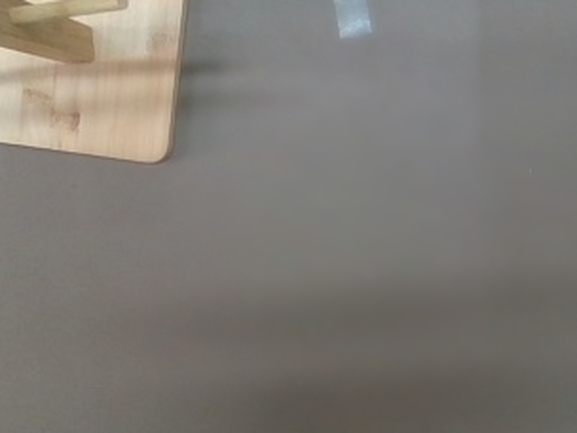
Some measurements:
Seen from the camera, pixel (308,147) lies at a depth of 56.1 cm.
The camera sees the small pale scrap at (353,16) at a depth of 54.8 cm.
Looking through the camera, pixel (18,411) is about 60.9 cm away.
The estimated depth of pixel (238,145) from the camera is 56.8 cm.
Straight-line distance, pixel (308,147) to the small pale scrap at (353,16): 10.3 cm.
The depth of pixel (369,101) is 55.3 cm.
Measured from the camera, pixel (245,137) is 56.6 cm away.
